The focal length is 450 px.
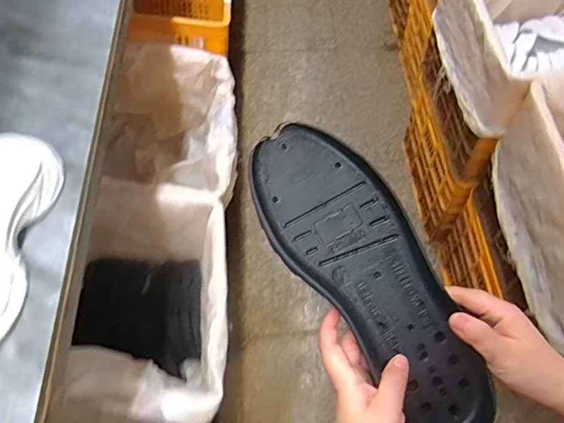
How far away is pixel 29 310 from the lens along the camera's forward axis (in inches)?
19.92

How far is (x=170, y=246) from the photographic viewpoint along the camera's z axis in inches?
47.51

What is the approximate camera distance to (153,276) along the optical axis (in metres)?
1.293

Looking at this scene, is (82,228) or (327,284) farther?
(82,228)

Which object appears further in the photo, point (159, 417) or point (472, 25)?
point (472, 25)

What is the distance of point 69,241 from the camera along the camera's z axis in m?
0.540

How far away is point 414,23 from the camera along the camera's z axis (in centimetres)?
162.5

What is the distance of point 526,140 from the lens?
0.808m

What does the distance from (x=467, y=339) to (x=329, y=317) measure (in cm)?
11.9

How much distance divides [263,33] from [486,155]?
1355 mm

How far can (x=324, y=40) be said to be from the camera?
6.492 ft

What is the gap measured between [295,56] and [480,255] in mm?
1241

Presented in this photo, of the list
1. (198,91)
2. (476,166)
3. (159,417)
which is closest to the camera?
(159,417)

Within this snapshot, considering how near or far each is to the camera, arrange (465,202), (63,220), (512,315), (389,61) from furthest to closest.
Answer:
(389,61) → (465,202) → (63,220) → (512,315)

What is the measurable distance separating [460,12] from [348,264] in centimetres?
84.7

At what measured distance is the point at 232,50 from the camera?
1973 mm

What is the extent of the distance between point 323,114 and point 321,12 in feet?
2.067

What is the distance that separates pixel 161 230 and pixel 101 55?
0.533 metres

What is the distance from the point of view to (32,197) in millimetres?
547

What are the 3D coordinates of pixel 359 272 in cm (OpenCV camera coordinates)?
(7.2, 5.5, 40.2)

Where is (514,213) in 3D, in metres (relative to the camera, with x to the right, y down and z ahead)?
(0.488, 0.005, 0.882)

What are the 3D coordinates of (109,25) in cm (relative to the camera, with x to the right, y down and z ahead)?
(-25.1, -27.9, 70.6)

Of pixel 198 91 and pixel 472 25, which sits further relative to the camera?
pixel 198 91
